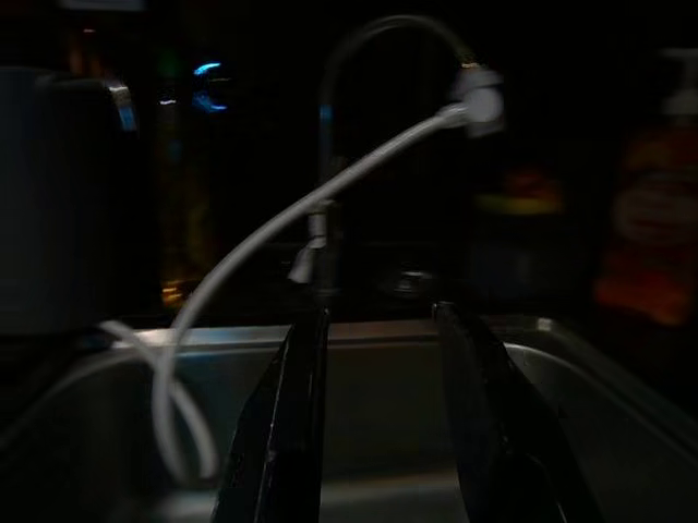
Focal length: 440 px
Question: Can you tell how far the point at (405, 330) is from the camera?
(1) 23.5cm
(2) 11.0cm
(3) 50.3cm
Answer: (3) 50.3cm

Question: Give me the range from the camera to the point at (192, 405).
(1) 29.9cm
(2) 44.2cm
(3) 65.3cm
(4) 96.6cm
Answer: (2) 44.2cm

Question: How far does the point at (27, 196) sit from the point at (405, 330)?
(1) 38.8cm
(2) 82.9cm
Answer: (1) 38.8cm

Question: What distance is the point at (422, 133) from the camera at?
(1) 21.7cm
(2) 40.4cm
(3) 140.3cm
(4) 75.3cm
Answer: (2) 40.4cm

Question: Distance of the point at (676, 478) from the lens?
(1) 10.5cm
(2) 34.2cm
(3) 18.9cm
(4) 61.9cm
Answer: (2) 34.2cm

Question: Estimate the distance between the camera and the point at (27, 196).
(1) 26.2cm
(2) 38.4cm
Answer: (2) 38.4cm

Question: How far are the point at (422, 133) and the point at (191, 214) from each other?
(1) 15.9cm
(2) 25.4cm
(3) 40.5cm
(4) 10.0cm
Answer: (2) 25.4cm

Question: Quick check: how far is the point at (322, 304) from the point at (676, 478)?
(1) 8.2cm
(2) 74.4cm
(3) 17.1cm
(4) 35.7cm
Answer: (4) 35.7cm

